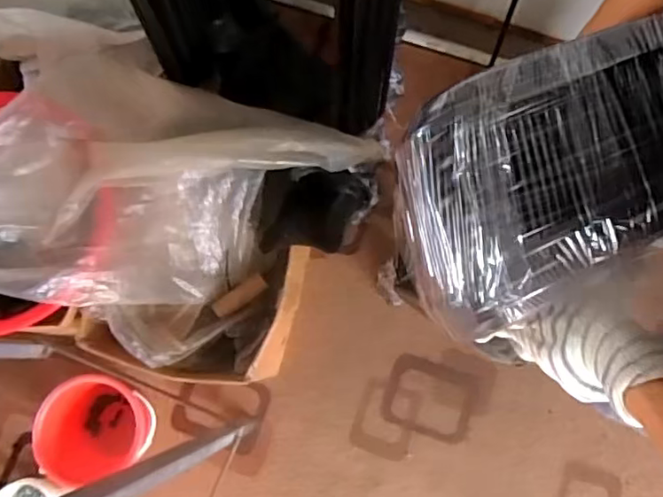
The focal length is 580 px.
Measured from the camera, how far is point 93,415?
1208 millimetres

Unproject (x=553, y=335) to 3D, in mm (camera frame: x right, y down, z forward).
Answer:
(133, 52, 341)

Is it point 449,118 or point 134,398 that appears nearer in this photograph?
point 449,118

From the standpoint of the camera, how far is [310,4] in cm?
132.0

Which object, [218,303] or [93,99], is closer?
[93,99]

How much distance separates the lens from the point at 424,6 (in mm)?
1268

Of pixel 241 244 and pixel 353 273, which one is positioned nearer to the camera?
pixel 241 244

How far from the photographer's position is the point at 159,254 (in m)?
0.980

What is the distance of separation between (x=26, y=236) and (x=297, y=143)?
0.411 m

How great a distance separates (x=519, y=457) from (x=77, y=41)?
43.80 inches

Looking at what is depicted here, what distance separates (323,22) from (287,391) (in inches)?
31.67

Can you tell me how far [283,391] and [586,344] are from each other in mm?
930

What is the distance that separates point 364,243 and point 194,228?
13.21 inches

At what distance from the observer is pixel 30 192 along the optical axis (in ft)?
3.035

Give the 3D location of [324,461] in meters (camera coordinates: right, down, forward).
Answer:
(-0.011, 0.411, 1.149)

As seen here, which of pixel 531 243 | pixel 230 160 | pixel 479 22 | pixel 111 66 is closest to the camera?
pixel 531 243

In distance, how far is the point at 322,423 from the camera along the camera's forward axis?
1171 mm

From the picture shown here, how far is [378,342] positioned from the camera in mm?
1190

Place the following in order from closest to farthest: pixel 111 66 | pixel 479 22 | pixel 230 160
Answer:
pixel 230 160
pixel 111 66
pixel 479 22

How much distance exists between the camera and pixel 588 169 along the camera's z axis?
30.0 centimetres

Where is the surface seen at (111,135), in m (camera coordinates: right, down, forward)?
(-0.347, -0.181, 0.957)

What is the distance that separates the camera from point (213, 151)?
2.945 feet

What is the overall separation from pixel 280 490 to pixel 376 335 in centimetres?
34.4
